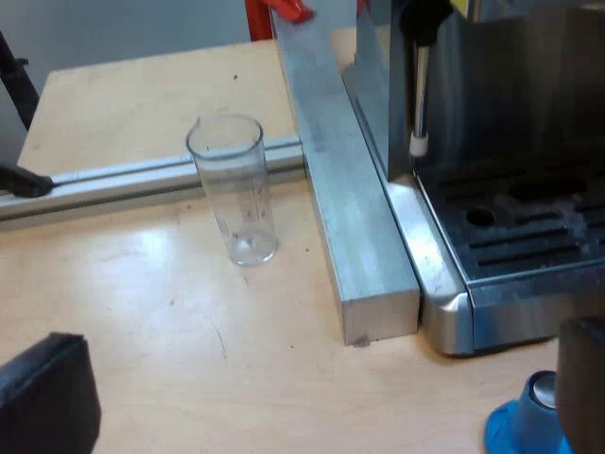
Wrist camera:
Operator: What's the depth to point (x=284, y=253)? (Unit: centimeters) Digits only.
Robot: 46.5
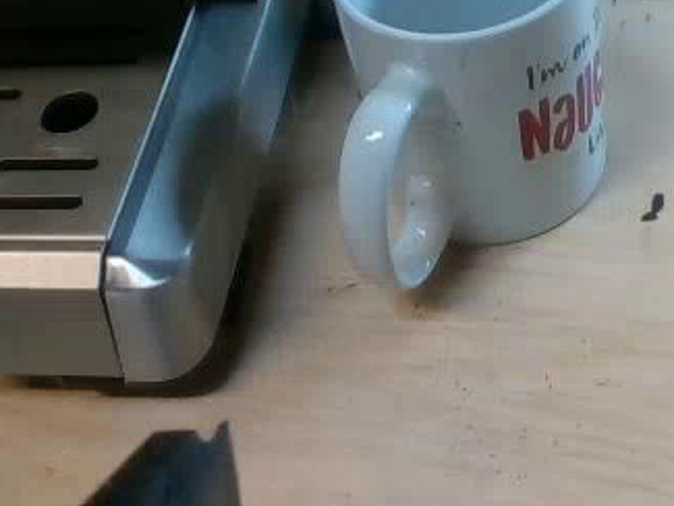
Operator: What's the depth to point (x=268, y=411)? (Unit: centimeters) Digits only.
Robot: 40.3
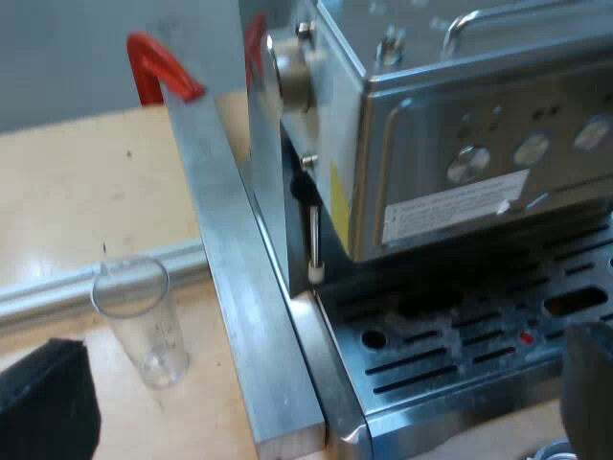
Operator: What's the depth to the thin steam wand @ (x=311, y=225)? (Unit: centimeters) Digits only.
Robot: 40.7
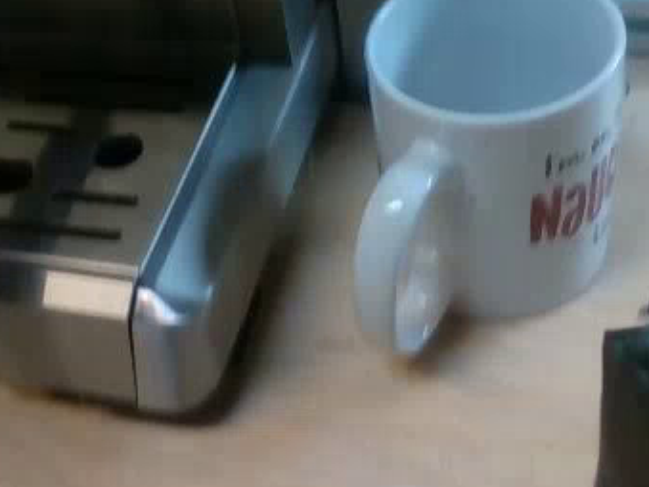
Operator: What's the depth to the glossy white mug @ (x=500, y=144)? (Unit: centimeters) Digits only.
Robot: 35.9
